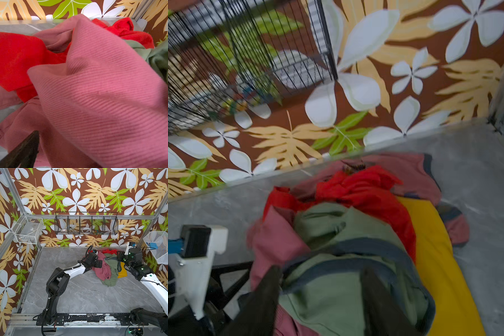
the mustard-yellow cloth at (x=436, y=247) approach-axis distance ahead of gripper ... 6.3 inches
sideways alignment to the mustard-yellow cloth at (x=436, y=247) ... 7.9 inches right
